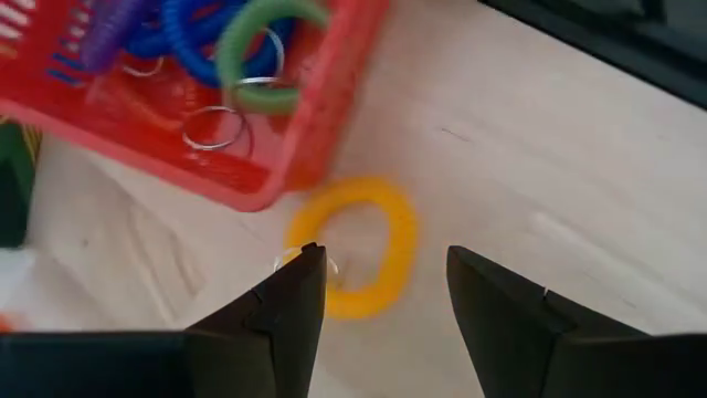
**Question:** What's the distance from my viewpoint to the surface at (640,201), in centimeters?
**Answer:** 11.4 cm

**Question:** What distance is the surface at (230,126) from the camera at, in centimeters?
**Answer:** 14.9 cm

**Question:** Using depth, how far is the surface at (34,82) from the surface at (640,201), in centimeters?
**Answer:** 23.0 cm

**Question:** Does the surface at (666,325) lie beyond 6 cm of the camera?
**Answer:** Yes

